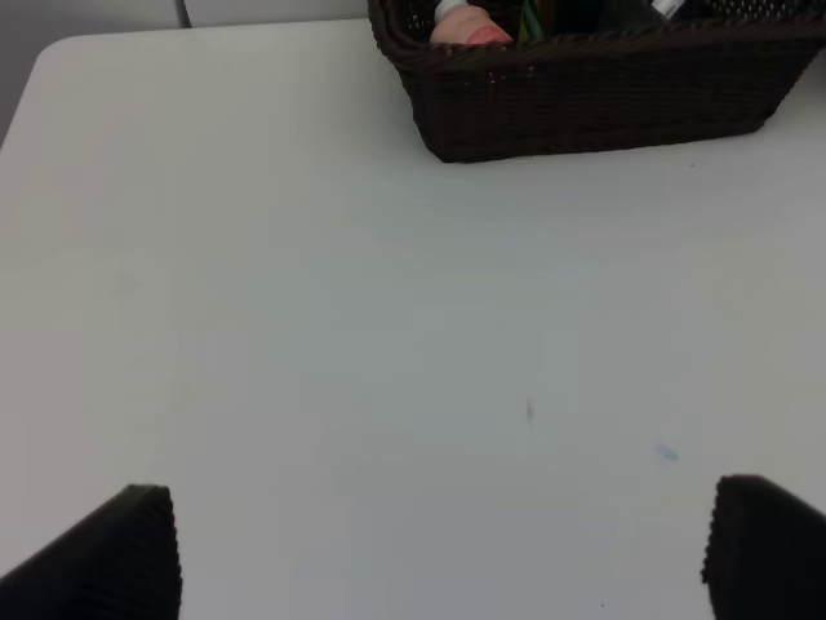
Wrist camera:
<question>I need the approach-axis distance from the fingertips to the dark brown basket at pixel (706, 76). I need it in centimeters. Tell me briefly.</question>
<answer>37.4 centimeters along the approach axis.</answer>
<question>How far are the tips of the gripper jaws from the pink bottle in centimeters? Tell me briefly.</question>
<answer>The fingertips are 42.8 centimeters from the pink bottle.</answer>
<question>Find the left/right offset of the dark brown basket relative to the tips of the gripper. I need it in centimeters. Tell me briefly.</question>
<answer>My estimate is 16.6 centimeters right.</answer>
